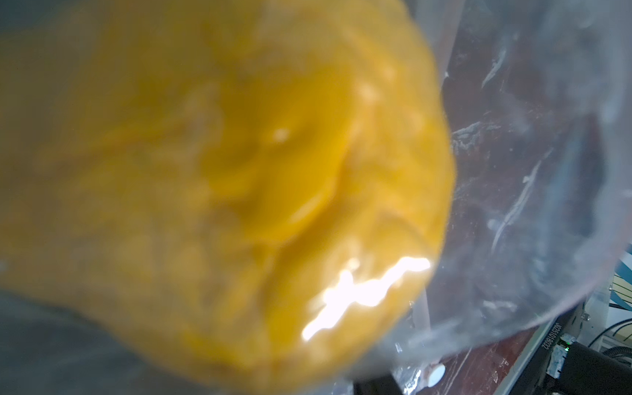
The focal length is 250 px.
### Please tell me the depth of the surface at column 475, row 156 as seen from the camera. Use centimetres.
The depth is 15.3cm.

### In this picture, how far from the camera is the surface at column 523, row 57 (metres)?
The surface at column 523, row 57 sits about 0.161m away.

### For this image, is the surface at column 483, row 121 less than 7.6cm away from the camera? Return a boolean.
false

